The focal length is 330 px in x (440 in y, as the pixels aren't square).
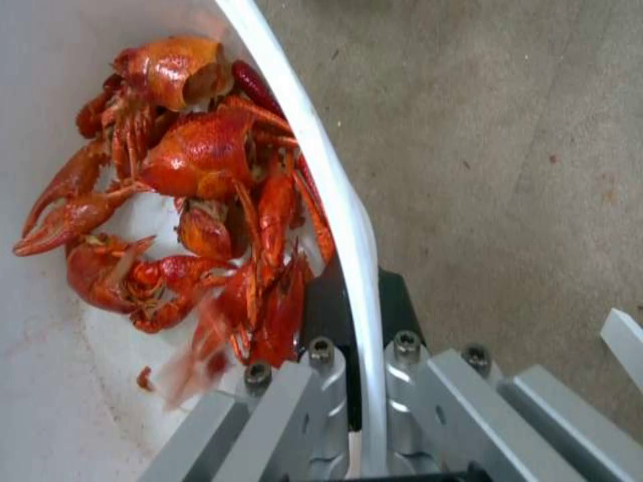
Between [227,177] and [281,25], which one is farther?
[281,25]

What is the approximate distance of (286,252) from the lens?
0.163 metres

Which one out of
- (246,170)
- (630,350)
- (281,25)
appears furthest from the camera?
(281,25)

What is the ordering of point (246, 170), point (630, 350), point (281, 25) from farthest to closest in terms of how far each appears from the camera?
point (281, 25)
point (630, 350)
point (246, 170)

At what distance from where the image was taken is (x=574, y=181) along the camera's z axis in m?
0.639

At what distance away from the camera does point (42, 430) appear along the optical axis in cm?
18.7

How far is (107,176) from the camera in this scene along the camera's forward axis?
0.613 feet

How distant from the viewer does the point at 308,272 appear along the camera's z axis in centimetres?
16.3

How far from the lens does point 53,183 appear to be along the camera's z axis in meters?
0.183

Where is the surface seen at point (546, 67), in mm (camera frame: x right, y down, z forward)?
(447, -258, 639)

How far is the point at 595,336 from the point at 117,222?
2.704 feet

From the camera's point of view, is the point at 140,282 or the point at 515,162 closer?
the point at 140,282

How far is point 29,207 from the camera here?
0.603ft

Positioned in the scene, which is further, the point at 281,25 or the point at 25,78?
the point at 281,25

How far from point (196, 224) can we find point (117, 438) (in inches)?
4.86

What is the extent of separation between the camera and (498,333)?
70.6cm

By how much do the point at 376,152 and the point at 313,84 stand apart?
19.9cm

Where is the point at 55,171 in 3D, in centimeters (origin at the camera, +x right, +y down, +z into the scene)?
(-15.2, -3.0, 18.7)

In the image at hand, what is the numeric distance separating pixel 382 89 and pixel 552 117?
0.343 metres

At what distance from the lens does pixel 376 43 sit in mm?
740

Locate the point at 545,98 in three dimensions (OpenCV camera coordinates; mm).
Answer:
(448, -214, 644)

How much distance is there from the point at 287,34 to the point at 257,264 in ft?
2.474

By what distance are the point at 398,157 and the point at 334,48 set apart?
0.808ft
